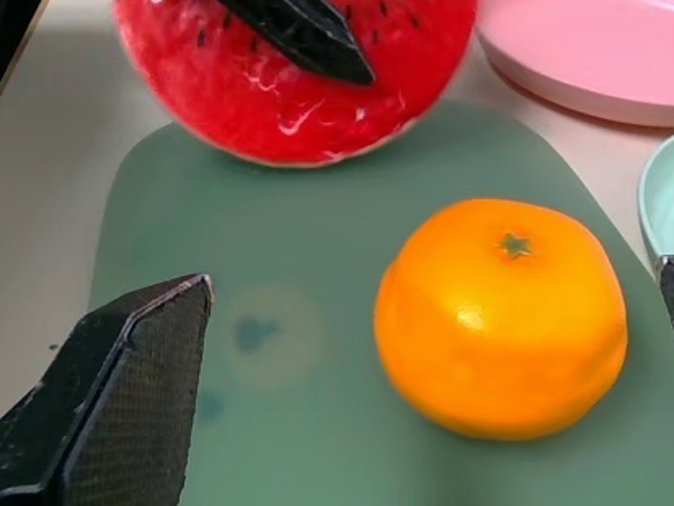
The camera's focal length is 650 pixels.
Operator: Estimate the distance from the camera to the spot at (467, 384). Give it in inches.
Robot: 6.7
Operator: Is the spot at (487, 188) farther from the camera than the spot at (498, 413)? True or false?
Robot: true
Operator: Relative to the camera, is the spot at (488, 84) farther off than the spot at (353, 434)? True or false?
Robot: true
Operator: What's farther from the viewpoint: the spot at (281, 438) or the spot at (351, 294)?
Robot: spot at (351, 294)
Operator: Distance from the spot at (487, 188) to the spot at (281, 438), in inches?
Robot: 5.9
